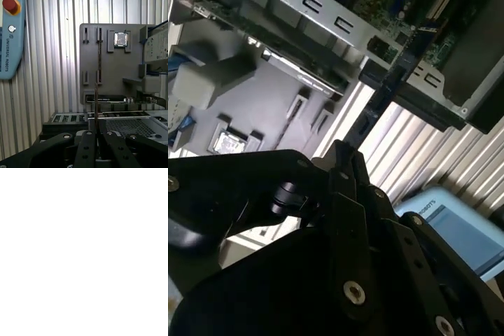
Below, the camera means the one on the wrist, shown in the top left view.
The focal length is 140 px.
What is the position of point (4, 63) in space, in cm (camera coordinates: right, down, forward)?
(-19.1, -4.8, 33.4)

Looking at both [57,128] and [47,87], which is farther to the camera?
[47,87]

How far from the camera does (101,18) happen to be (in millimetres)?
362

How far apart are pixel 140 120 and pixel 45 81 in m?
0.259

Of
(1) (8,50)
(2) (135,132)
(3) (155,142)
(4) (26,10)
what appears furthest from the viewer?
(4) (26,10)

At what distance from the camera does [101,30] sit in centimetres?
35.3

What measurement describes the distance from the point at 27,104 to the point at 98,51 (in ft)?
0.791

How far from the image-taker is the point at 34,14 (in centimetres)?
35.7

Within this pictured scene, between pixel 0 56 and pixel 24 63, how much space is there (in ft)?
0.190

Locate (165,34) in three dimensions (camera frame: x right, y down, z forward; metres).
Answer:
(0.162, -0.098, 0.272)

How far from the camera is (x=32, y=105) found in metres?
0.379

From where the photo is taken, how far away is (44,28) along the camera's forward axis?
36.0cm

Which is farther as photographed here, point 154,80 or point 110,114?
point 110,114

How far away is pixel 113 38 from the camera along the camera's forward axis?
0.353m

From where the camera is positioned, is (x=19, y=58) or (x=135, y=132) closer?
(x=135, y=132)

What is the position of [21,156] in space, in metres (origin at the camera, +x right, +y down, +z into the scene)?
(-0.037, 0.043, 0.082)

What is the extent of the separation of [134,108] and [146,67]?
123 mm

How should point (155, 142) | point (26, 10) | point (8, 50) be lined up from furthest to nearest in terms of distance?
point (26, 10)
point (8, 50)
point (155, 142)

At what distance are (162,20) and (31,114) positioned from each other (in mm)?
440

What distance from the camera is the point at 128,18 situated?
0.364 metres

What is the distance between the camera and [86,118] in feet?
1.092

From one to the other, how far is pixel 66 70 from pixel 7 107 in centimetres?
19.3

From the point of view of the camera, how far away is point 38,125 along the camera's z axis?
1.266 ft
